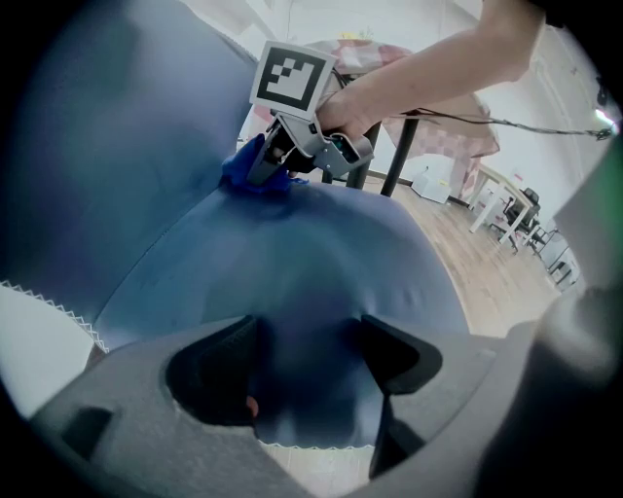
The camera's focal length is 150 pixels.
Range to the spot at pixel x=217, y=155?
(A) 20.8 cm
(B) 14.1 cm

A

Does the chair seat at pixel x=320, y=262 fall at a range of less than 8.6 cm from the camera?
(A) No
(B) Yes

A

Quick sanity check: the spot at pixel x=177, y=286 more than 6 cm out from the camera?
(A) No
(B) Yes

B

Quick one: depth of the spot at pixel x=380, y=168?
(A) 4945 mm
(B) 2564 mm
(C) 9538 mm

B

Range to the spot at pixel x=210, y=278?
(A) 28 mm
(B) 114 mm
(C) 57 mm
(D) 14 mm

B

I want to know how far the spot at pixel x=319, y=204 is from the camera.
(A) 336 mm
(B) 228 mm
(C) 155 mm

B

